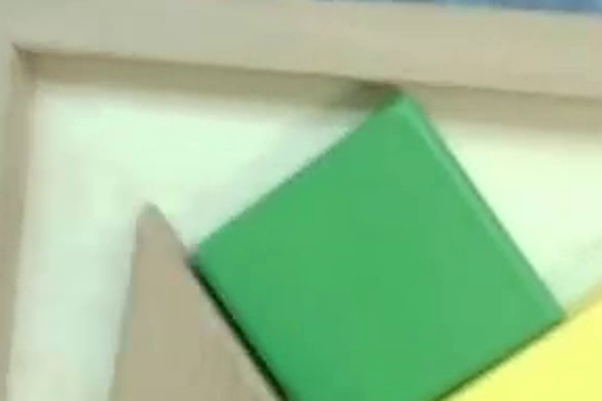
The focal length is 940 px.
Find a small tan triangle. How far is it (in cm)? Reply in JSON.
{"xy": [191, 391], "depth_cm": 13.0}
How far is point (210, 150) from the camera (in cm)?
13.2
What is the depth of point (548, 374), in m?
0.118
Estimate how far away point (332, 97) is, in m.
0.126
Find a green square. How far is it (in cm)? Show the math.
Position in the image: (372, 282)
Edges: (263, 361), (486, 203)
Size in pixels = √((486 - 263)² + (361 - 203)²) = 273 px
Actual size ≈ 3.5 cm
Depth = focal length × actual size / size in pixels = 940 × 3.5 / 273 = 12.1 cm
